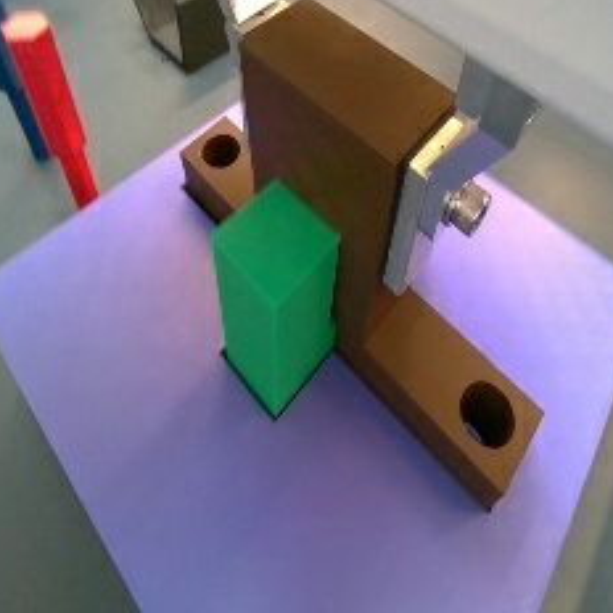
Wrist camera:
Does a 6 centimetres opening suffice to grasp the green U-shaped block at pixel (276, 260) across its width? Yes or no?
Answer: Yes
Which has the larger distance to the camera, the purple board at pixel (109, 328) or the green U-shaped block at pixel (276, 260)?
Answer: The purple board
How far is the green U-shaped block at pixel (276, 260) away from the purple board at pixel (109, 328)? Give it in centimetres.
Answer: 9.2 centimetres
